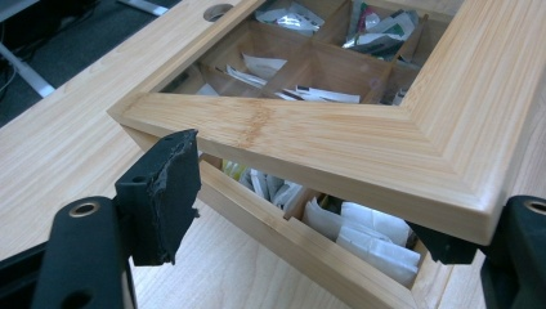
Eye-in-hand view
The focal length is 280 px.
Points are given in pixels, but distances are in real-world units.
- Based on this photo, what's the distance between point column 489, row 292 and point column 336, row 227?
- 8.7 centimeters
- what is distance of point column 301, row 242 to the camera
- 14.6 centimeters
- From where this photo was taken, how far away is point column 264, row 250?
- 21.9 centimeters
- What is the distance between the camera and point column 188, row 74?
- 23.5 centimeters
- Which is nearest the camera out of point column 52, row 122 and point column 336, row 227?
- point column 336, row 227
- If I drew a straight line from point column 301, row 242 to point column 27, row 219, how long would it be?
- 27.3 centimeters
